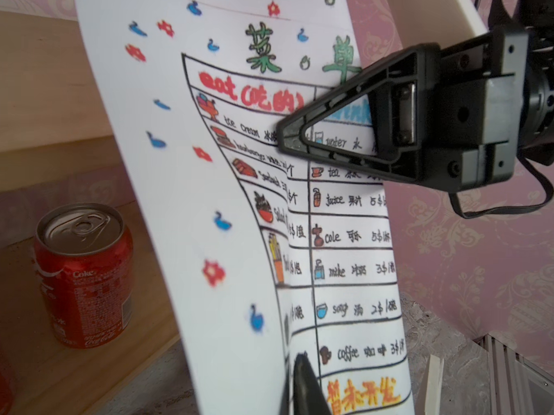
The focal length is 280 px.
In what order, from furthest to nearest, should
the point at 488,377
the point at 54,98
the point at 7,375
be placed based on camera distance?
the point at 488,377, the point at 7,375, the point at 54,98

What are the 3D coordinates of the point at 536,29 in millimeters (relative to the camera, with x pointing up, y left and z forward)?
(96, -150, 158)

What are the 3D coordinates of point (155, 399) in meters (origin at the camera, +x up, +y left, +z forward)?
(-0.273, 0.184, 0.417)

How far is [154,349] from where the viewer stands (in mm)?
266

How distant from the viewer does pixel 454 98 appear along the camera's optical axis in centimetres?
13.2

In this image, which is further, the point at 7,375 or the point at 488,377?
the point at 488,377

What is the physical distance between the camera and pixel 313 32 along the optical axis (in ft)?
0.500

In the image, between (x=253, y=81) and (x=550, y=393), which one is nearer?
(x=253, y=81)

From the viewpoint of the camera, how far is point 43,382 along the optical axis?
0.729 ft

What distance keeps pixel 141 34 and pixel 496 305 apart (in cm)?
90.4

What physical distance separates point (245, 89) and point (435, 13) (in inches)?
4.32

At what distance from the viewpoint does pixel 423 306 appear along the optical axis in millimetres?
801

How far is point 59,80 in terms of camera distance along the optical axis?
15.3 centimetres

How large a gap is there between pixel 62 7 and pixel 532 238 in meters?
0.900

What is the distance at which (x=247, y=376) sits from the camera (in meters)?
0.075

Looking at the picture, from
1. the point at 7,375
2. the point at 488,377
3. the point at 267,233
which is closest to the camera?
the point at 267,233

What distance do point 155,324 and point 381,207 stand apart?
248mm

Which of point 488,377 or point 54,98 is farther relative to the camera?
point 488,377

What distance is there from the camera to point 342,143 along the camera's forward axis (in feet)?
0.526

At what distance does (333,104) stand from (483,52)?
6.9cm

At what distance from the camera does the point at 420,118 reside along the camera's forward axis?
0.142 meters

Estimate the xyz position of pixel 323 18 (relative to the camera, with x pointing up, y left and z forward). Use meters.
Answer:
(0.098, -0.026, 0.153)

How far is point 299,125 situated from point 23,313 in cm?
30.0
